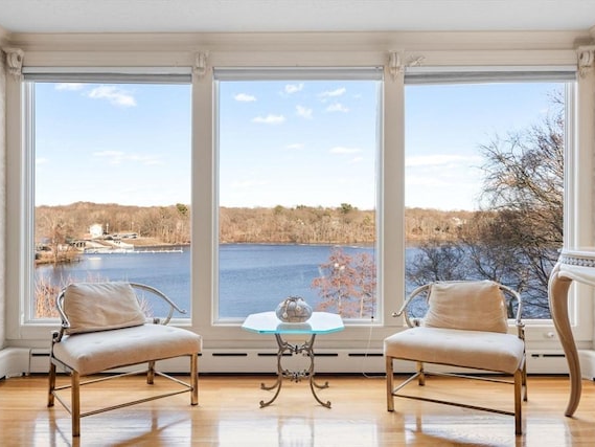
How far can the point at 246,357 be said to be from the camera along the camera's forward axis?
3.66m

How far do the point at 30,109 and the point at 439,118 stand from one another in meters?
3.29

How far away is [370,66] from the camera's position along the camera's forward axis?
368cm

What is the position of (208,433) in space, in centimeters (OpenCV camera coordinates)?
(-50, 118, 265)

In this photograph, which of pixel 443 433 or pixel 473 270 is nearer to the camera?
pixel 443 433

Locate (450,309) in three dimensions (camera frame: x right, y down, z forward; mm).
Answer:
(1047, 588, 3214)

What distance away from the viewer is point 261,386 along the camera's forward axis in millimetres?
3324

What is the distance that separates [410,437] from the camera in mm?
2601

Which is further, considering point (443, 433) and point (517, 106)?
point (517, 106)

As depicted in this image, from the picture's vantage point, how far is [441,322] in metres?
3.20

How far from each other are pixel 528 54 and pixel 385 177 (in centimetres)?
145

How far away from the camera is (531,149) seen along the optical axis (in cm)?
374

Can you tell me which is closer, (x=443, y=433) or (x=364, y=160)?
(x=443, y=433)

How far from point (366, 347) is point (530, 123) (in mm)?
2218

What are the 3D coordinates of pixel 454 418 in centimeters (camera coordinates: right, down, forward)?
(96, 119, 287)

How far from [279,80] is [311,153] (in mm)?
625

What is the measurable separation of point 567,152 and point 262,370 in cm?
294

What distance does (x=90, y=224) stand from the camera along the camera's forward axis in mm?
3839

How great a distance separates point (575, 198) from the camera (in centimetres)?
364

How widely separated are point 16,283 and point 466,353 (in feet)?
11.0

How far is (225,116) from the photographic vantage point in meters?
3.82
